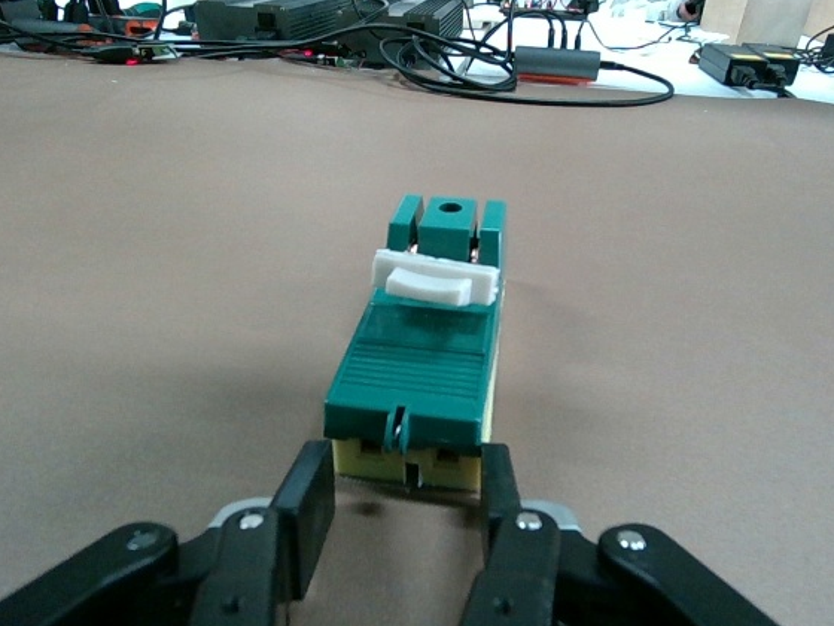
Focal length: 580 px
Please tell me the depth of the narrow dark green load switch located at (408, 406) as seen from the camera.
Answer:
153 mm
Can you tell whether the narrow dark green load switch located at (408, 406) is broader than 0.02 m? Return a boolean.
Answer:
True
